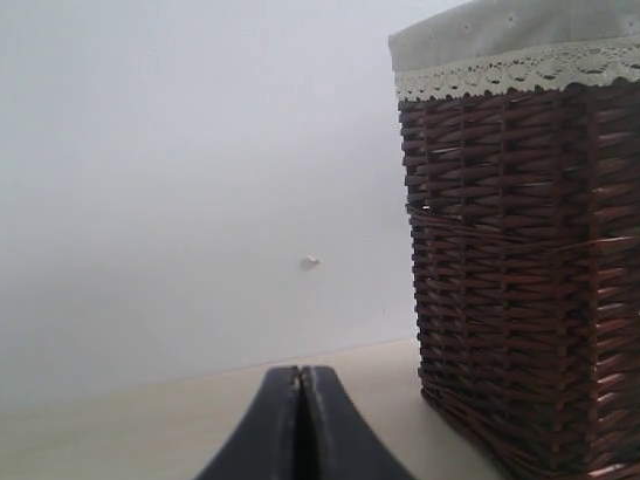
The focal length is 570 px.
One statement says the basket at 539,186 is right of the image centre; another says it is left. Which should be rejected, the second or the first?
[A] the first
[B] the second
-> B
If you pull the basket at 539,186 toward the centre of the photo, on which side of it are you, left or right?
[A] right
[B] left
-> B
